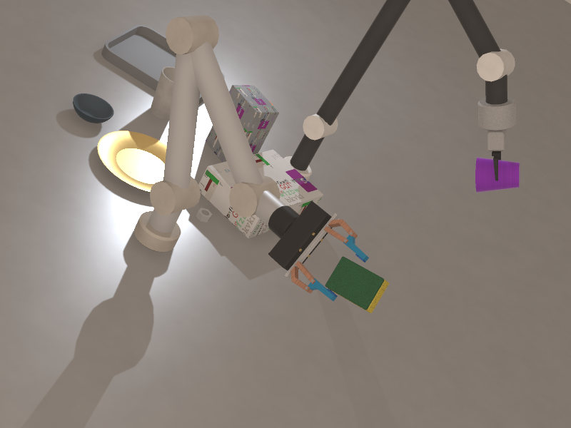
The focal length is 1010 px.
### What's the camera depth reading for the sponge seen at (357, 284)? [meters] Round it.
1.6 metres

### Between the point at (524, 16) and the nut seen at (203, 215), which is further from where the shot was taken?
The point at (524, 16)

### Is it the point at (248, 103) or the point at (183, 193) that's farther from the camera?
The point at (248, 103)

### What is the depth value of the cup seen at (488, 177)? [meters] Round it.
1.9 metres

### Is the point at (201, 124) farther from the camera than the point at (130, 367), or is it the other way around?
The point at (201, 124)

